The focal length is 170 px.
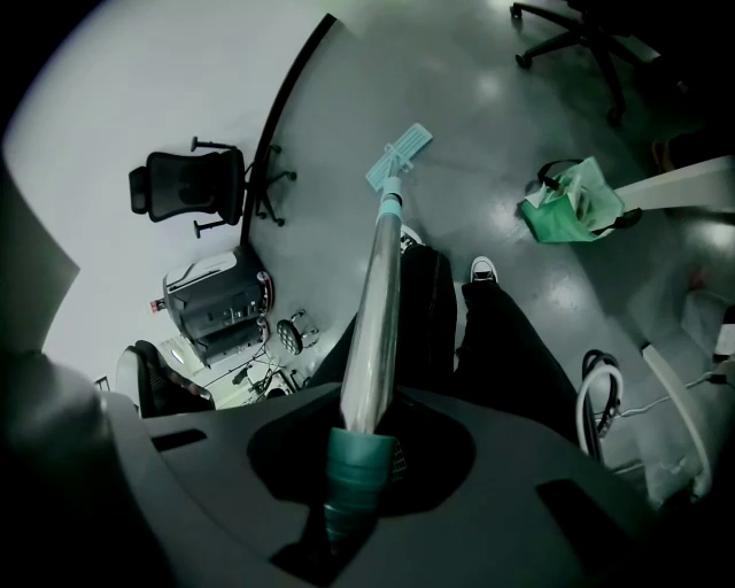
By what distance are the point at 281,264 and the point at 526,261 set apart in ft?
5.714

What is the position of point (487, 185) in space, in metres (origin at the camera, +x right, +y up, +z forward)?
(0.459, 0.418, 0.518)

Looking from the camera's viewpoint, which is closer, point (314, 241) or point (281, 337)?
point (314, 241)

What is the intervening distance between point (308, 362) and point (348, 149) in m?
1.986

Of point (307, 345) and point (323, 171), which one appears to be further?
point (307, 345)

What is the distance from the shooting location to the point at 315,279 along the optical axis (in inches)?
50.56

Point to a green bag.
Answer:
(571,201)

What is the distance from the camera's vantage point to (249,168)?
1.071 meters

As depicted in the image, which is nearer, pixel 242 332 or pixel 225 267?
pixel 225 267

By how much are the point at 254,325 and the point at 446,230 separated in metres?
2.581

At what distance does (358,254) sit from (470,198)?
2.050 feet

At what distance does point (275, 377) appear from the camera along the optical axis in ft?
8.950

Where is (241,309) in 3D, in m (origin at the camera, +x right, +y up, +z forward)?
(-1.332, -0.156, 1.605)

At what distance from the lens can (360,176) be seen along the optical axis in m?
0.813

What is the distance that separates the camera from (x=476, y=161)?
50.7cm

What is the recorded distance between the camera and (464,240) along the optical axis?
0.641 m

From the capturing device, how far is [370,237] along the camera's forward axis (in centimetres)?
89.6

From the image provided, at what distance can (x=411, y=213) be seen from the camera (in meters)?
0.732
